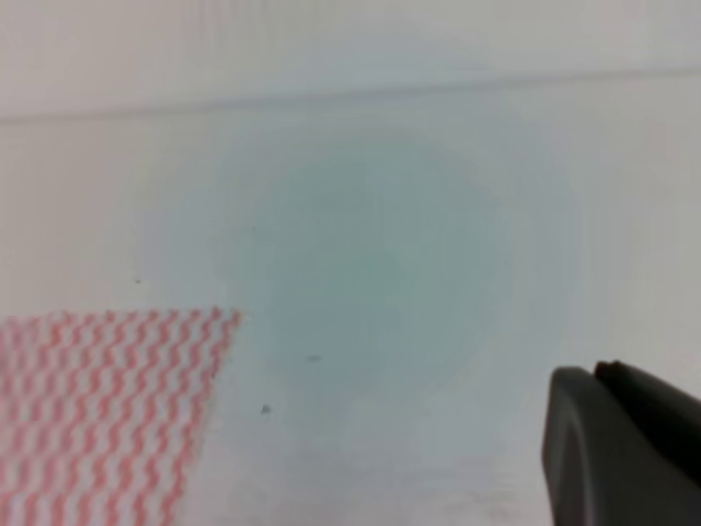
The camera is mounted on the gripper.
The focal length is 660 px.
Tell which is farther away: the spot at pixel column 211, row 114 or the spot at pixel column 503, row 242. spot at pixel column 211, row 114
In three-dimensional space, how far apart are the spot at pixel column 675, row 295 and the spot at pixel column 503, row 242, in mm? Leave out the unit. 111
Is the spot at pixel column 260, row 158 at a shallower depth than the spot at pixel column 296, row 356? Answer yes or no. no
